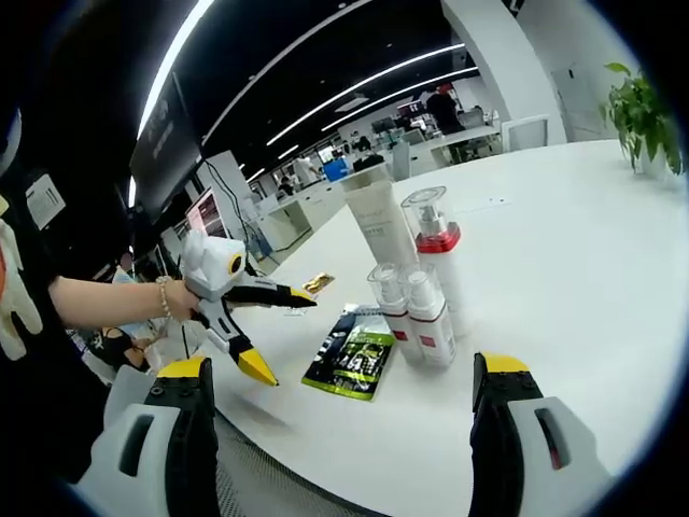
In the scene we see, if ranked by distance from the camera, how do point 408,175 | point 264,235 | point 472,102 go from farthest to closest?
point 472,102 → point 264,235 → point 408,175

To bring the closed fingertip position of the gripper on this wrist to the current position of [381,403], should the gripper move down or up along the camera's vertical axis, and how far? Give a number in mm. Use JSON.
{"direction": "down", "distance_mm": 99}

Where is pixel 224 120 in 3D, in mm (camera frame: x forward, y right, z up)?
(3117, -2085, 2482)

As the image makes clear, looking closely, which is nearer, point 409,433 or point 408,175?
point 409,433

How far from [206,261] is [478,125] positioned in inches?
163.74

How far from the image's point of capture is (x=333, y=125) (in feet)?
17.65

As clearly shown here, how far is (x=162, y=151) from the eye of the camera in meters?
0.55

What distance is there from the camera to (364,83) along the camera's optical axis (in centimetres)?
391.5

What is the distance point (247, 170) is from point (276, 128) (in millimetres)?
1329

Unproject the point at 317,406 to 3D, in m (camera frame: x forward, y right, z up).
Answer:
(0.236, -0.030, -0.180)

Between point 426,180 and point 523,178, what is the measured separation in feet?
1.55

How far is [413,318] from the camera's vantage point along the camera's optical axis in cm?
18.6

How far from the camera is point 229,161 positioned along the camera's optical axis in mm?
4415

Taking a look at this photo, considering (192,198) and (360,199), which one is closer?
(360,199)

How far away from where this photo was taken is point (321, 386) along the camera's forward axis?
0.26m

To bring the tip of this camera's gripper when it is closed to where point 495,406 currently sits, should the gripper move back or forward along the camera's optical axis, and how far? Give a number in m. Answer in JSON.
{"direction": "back", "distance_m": 0.075}

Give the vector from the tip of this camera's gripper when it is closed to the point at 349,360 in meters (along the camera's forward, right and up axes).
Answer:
(0.153, -0.001, -0.078)

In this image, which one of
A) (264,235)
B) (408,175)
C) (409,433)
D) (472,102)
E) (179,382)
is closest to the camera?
(179,382)

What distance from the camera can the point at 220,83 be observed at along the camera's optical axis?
6.710 feet

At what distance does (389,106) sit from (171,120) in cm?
603.9

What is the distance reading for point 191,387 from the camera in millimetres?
67

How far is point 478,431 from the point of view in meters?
0.06

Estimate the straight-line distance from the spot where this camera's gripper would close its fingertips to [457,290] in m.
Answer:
0.12

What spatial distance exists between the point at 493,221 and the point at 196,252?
20.41 inches

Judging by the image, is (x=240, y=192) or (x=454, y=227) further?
(x=240, y=192)

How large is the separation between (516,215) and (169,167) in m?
1.00

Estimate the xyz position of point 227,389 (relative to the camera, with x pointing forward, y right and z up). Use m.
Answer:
(0.326, -0.206, -0.235)
